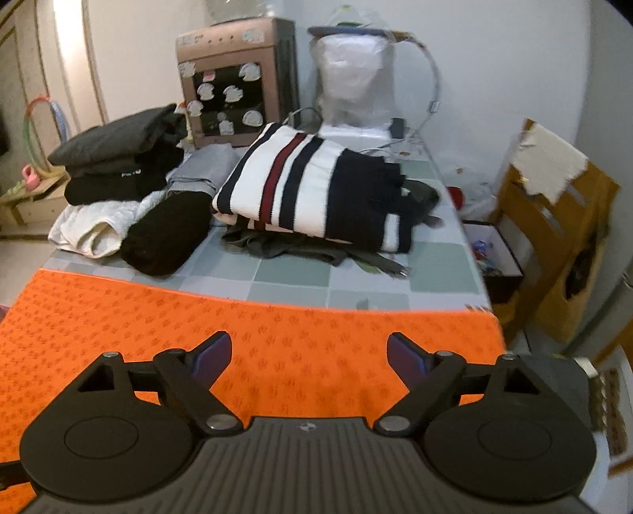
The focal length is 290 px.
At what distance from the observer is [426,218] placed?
455 millimetres

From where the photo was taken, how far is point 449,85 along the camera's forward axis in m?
0.709

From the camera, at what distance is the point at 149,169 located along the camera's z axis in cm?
44.2

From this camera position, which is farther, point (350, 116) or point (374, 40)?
point (350, 116)

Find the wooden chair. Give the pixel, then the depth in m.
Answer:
(553, 237), 0.604 m

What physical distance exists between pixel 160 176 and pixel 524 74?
1.077 meters

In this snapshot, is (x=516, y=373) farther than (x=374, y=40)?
No

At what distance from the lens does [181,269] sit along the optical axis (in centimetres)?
39.7

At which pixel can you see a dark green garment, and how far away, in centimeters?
(284, 246), 39.7 centimeters

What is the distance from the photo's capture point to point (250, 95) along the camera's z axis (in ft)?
2.071

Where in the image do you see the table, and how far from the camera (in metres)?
[292, 277], 0.375 metres

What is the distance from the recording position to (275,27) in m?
0.510

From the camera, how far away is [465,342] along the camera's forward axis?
0.934 feet

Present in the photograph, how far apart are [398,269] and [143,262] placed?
346 mm

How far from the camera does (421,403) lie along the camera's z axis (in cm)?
6.3

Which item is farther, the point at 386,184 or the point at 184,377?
the point at 386,184

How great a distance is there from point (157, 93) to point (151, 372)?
1.130m

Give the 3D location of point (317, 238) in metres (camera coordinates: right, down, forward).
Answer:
(0.009, -0.038, 0.391)

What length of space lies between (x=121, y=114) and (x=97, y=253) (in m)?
0.892

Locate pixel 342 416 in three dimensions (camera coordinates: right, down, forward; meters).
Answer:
(0.028, 0.136, 0.242)
